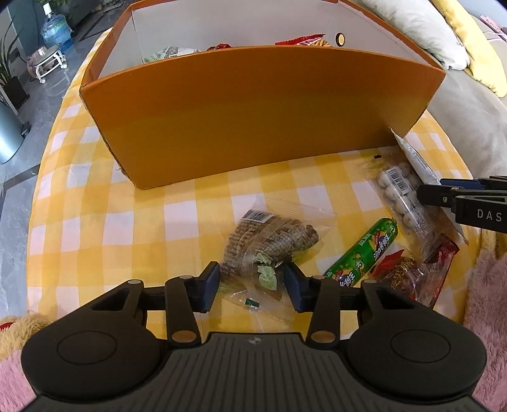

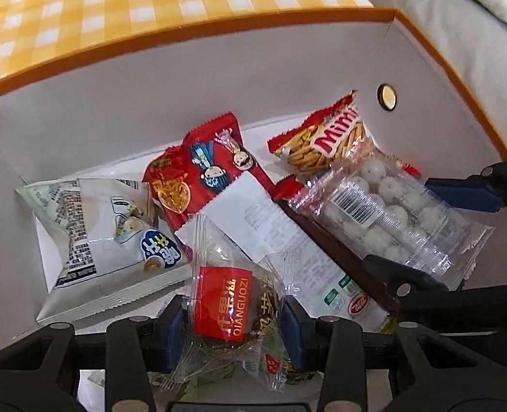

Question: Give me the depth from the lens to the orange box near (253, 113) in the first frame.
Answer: 15.1 centimetres

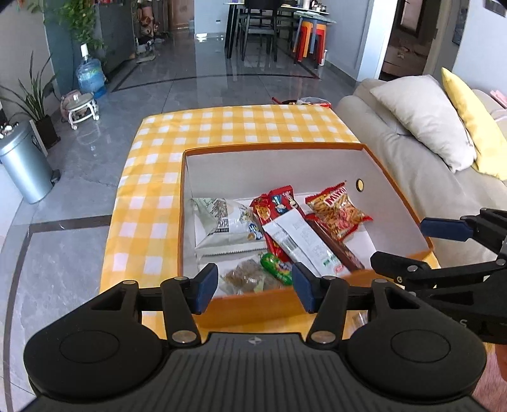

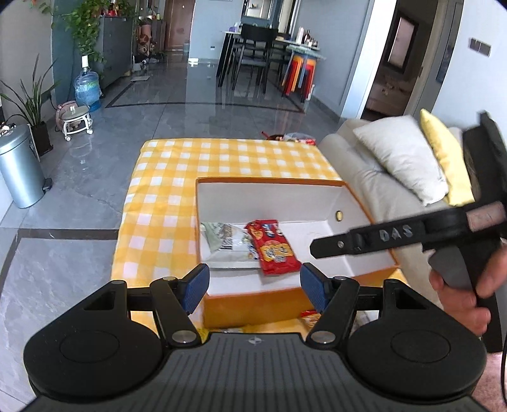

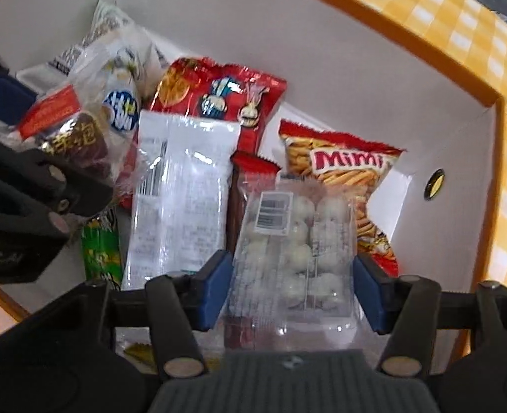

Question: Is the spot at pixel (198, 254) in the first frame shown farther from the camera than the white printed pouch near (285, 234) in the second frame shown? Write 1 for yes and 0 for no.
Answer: 0

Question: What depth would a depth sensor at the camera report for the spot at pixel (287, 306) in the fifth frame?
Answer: 13.1 centimetres

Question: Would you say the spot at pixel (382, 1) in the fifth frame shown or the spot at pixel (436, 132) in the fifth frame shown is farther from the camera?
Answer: the spot at pixel (382, 1) in the fifth frame shown

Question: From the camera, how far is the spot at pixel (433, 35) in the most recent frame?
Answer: 35.6 centimetres

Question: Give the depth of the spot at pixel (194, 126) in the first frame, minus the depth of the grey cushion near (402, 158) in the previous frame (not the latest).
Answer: -56.4 centimetres

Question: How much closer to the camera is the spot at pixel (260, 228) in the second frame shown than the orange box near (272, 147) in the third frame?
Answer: 11.3 centimetres

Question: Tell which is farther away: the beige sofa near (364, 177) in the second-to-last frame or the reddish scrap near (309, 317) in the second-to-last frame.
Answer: the beige sofa

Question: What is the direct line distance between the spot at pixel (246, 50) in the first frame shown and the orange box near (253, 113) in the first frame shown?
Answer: 5.0 centimetres

